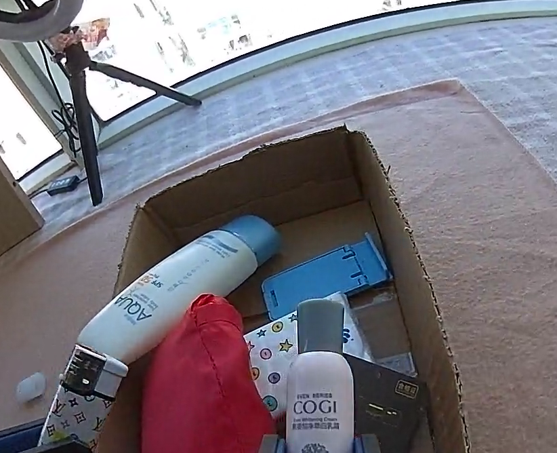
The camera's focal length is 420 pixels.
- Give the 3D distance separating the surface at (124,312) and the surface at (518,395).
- 198 mm
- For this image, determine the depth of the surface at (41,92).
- 501 mm
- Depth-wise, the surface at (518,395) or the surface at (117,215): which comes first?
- the surface at (518,395)
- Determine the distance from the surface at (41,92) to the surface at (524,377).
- 622 mm
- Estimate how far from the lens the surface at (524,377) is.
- 168 mm
